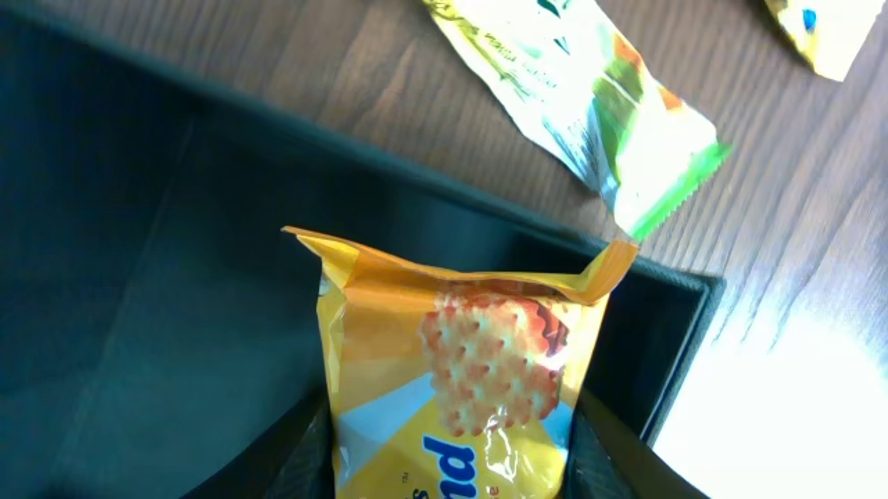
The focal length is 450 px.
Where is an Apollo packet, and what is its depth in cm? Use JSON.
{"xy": [559, 67], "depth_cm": 15.1}
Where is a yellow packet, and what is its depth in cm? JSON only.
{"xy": [458, 348], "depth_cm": 7.9}
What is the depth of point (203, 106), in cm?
17.8
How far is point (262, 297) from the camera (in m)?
0.183
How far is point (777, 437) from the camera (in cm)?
17.2
